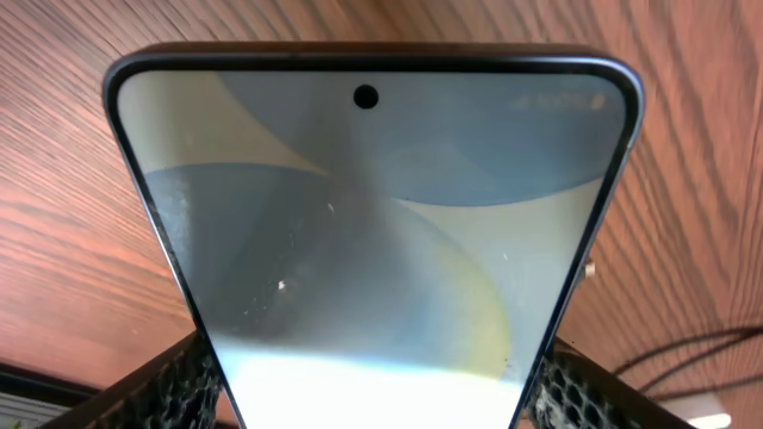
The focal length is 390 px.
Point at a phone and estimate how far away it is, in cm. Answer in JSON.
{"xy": [377, 179], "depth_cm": 6.0}
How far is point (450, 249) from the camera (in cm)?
6.8
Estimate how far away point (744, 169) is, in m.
0.18
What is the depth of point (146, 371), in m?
0.07
